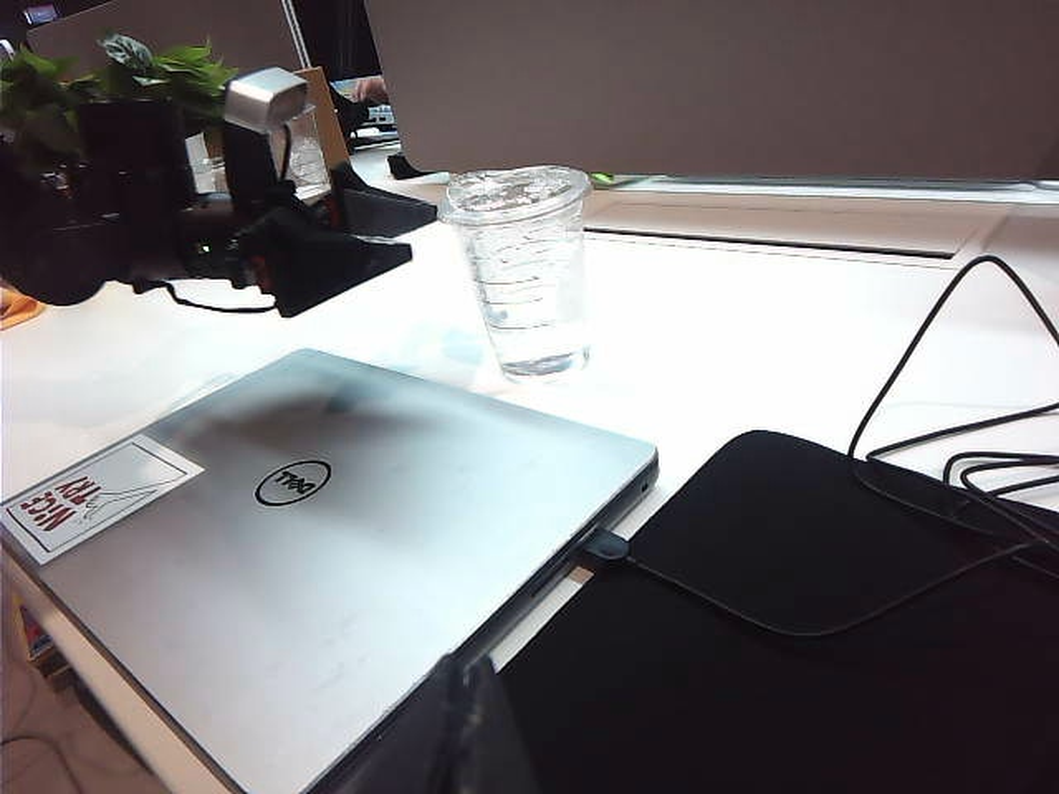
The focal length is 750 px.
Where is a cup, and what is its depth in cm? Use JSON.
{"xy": [517, 219], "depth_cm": 43.0}
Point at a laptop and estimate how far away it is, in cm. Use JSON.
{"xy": [333, 525], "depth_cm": 36.1}
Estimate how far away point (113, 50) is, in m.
0.890
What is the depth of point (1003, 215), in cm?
60.0
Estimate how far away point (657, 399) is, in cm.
45.2
